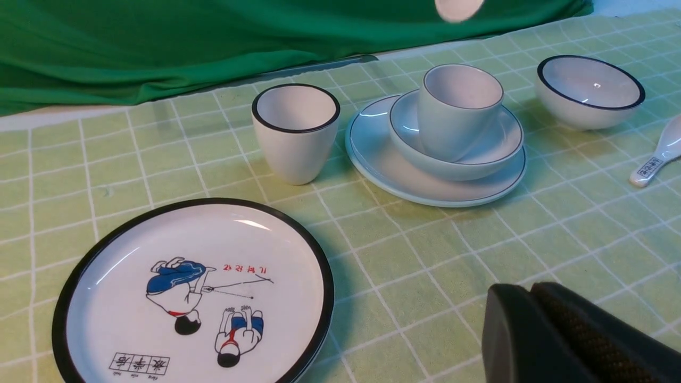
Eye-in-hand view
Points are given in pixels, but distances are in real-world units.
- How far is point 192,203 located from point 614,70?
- Approximately 47.6 centimeters
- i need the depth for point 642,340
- Approximately 9.0 centimeters
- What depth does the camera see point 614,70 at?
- Approximately 54.2 centimeters
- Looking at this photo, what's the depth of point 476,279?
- Approximately 38.9 centimeters
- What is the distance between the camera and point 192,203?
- Approximately 40.1 centimeters
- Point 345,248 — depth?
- Approximately 40.4 centimeters
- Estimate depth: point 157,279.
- Approximately 36.3 centimeters
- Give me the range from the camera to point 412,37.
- Approximately 64.3 centimeters
